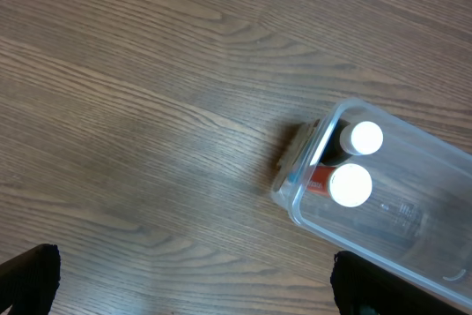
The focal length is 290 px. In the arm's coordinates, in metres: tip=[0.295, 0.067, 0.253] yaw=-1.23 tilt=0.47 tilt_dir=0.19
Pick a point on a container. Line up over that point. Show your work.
Container: at (414, 224)
Going straight down, the gripper lands at: (178, 188)
Offset right in the image ≈ 0.312 m
Offset up in the image ≈ -0.047 m
Image right, in the arm's axes = (cos(yaw), sin(yaw)) = (cos(-1.23), sin(-1.23)) = (0.334, -0.942)
Image up, in the arm's axes = (-sin(yaw), cos(yaw)) = (0.942, 0.334)
Move = offset right · image right + offset up · image up = 0.312 · (0.334, -0.942) + (-0.047) · (0.942, 0.334) = (0.060, -0.310) m
New position = tip + move = (0.295, 0.067) + (0.060, -0.310) = (0.355, -0.243) m
Length of the move = √(0.060² + (-0.310)²) = 0.316 m
Lined up to begin with (within 0.02 m)? 0.316 ≥ 0.02, so no
